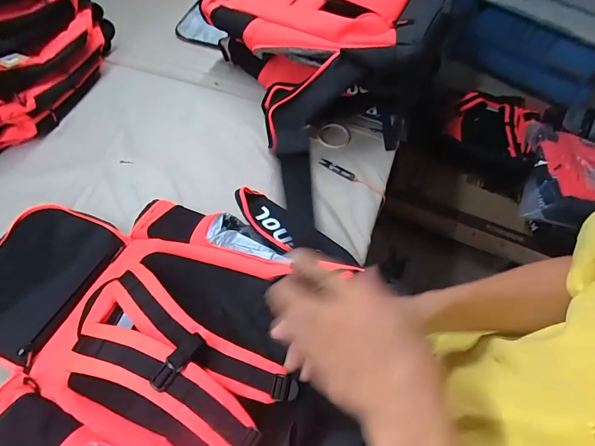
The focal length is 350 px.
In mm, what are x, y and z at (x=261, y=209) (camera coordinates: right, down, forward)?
(-73, -28, 717)

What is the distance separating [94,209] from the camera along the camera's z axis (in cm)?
82.0

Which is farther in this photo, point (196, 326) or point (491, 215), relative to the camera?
point (491, 215)

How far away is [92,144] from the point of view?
88.8 cm

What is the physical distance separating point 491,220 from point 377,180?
3.290 ft

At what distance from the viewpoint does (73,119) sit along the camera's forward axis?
920 mm

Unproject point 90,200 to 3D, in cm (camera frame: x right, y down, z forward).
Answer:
(-47.6, -5.3, 82.6)

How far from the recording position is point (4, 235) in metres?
0.738

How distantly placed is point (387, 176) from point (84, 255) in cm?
68.7

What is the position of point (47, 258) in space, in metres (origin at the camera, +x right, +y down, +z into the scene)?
(-0.502, 0.072, 0.722)

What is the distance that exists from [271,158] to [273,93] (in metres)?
0.167

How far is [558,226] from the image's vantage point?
1.386 m

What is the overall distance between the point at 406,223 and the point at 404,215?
45 mm

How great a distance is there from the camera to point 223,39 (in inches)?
38.01

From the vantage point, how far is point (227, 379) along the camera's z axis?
0.460 m

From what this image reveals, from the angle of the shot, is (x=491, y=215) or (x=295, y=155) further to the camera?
(x=491, y=215)

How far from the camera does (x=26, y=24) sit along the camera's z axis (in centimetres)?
76.5

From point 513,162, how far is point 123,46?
1.892 meters

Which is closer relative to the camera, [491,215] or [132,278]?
[132,278]

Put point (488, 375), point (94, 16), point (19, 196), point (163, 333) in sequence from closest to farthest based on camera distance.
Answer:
point (488, 375) < point (163, 333) < point (19, 196) < point (94, 16)

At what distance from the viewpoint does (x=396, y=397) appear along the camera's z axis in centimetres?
24.1

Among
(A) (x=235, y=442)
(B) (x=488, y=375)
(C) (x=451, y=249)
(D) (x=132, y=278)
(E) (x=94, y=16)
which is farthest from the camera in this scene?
(C) (x=451, y=249)

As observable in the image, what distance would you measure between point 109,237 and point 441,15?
0.882 metres
